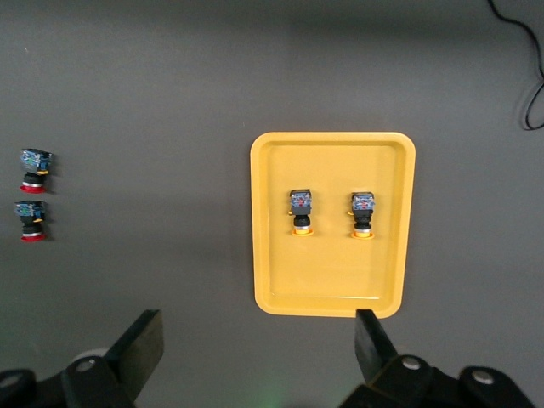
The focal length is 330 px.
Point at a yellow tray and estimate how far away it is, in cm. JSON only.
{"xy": [324, 274], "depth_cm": 61.4}
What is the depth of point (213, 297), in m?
0.652
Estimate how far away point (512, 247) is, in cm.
56.8
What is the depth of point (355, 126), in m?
0.544
